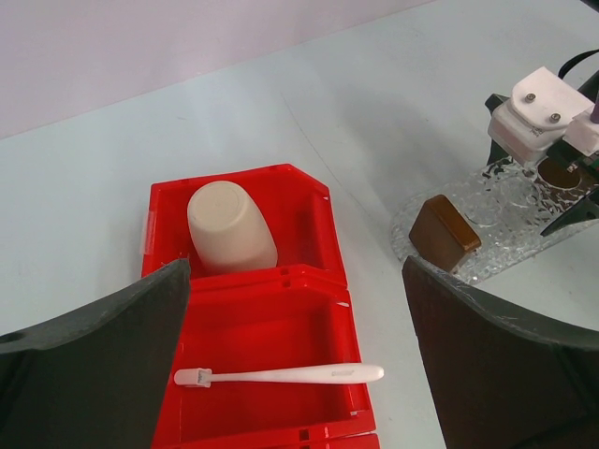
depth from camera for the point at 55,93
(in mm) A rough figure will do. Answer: 487 mm
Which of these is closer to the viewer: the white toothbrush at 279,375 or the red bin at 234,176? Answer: the white toothbrush
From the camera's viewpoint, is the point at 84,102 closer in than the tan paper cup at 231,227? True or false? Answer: false
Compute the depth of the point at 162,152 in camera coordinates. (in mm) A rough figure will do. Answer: 483 mm
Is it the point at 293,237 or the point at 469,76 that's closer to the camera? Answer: the point at 293,237
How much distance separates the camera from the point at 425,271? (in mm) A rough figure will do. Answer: 131 mm
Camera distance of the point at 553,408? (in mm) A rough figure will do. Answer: 62 mm
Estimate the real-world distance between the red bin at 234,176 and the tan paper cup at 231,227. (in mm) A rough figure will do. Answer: 77 mm
